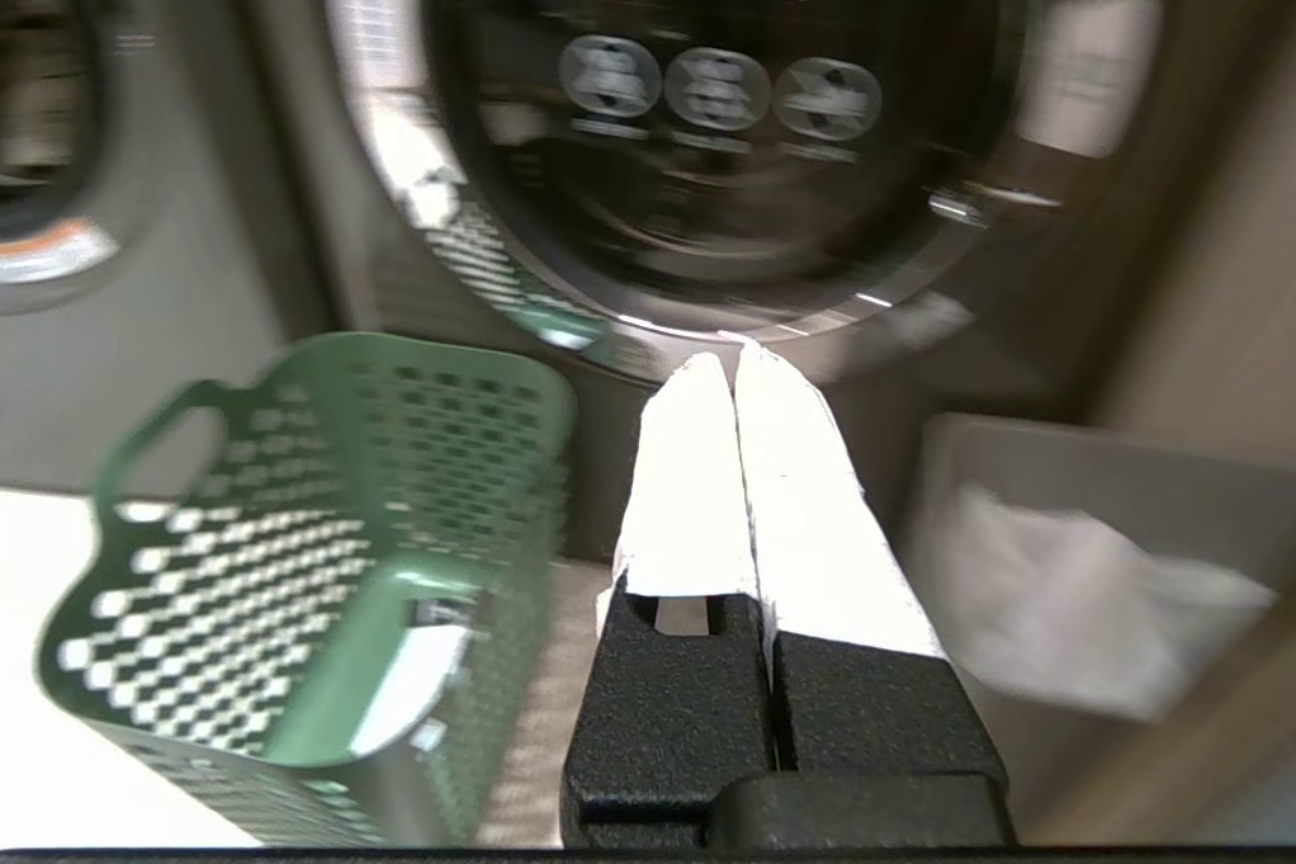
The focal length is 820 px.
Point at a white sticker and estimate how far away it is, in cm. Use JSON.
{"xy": [1102, 28], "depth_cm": 50.6}
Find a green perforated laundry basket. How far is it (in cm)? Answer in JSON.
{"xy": [291, 637], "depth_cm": 78.6}
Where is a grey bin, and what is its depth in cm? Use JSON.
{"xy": [1249, 513], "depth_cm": 70.1}
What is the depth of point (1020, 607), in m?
0.682
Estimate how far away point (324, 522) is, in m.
0.811
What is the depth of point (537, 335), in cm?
71.1
